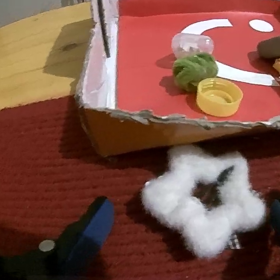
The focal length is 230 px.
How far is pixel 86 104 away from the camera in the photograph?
0.346 feet

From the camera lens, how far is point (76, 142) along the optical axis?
0.154 metres

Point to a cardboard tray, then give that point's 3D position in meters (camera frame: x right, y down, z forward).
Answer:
(228, 122), at (0.039, -0.008, 0.095)

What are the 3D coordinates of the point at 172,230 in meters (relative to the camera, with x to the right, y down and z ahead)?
(0.016, 0.048, 0.113)

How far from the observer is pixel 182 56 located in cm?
17.0

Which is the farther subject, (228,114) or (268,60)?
(268,60)

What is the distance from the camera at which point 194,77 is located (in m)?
0.149

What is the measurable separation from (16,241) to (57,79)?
0.150m

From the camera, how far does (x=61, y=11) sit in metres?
0.332

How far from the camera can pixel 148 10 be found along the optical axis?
251 millimetres

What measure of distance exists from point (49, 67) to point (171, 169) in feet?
0.593

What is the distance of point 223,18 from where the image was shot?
9.76 inches

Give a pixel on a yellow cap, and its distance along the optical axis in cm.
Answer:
[219, 98], 15.0 cm

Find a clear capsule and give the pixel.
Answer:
[191, 44]

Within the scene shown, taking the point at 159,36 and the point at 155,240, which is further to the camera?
the point at 159,36

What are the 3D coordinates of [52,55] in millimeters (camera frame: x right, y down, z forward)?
(-106, -95, 240)

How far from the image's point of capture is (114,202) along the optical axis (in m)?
0.126

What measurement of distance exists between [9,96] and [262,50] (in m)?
0.253

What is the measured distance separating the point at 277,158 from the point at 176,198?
0.253 ft

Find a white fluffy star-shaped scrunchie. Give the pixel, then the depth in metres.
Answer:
(202,207), 0.101 metres

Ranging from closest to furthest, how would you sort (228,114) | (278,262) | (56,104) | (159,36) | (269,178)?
(278,262), (269,178), (228,114), (56,104), (159,36)
